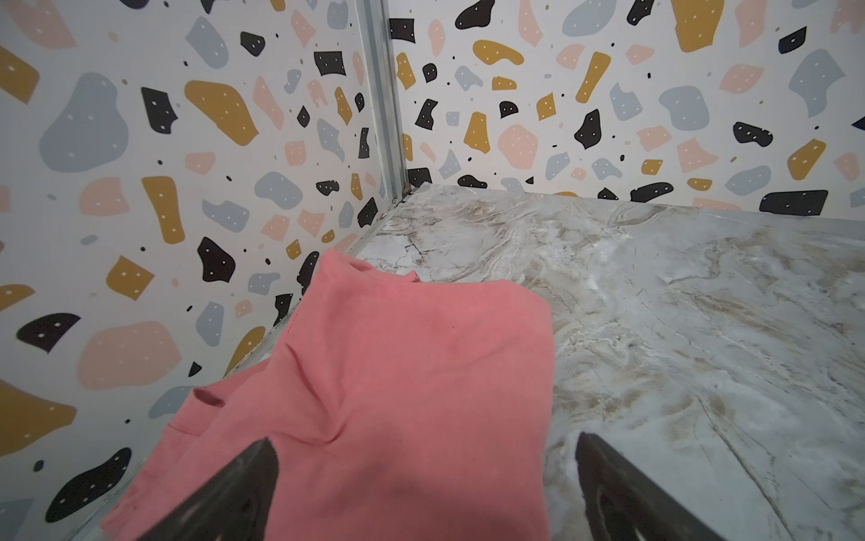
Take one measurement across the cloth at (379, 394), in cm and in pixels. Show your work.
True size ≈ 24.9 cm
Edges: (189, 395), (551, 394)
Size in pixels = √((551 - 189)² + (395 - 394)²) = 362 px
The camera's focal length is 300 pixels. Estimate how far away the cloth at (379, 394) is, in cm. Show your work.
Distance = focal length × true size / size in pixels = 300 × 24.9 / 362 = 20.6 cm
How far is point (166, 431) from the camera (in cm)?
20.5
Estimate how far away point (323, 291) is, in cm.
24.3
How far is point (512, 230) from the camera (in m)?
0.380
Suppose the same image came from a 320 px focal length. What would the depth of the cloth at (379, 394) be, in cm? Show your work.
Distance = focal length × true size / size in pixels = 320 × 24.9 / 362 = 22.0 cm
